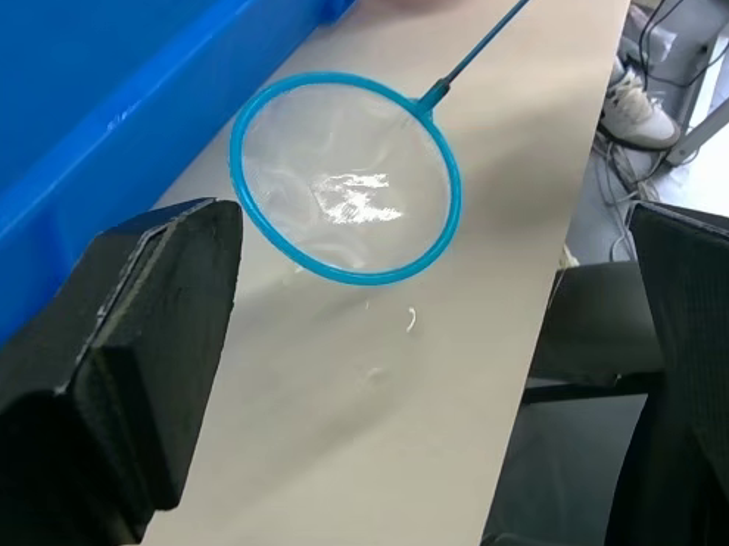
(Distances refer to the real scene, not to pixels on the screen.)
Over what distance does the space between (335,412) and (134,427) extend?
0.547ft

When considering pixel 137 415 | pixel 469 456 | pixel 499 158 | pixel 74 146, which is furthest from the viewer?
pixel 499 158

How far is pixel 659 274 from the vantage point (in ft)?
0.289

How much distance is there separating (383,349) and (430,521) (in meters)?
0.069

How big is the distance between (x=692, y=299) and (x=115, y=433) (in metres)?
0.074

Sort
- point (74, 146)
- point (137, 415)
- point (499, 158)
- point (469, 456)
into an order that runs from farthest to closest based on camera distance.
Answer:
1. point (499, 158)
2. point (469, 456)
3. point (74, 146)
4. point (137, 415)

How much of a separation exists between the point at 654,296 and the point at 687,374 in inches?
0.60

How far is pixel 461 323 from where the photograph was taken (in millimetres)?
262

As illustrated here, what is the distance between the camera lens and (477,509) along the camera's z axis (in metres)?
0.222

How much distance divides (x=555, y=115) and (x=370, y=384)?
22.3 centimetres

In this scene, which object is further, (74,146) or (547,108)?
(547,108)

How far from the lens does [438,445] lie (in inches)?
9.11

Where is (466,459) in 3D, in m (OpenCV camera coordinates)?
(0.040, 0.074, 0.231)

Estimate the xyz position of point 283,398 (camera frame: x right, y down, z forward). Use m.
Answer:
(-0.031, 0.047, 0.225)

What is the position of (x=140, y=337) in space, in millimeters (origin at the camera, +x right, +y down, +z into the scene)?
(-23, 7, 61)

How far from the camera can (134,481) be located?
0.068m

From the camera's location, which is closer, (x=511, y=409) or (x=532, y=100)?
(x=511, y=409)

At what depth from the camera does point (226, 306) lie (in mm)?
94

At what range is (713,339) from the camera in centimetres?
7.3

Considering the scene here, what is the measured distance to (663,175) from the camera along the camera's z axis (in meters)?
1.369

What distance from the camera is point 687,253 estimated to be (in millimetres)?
79

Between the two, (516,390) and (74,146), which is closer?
(74,146)

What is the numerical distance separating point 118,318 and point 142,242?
0.013 meters
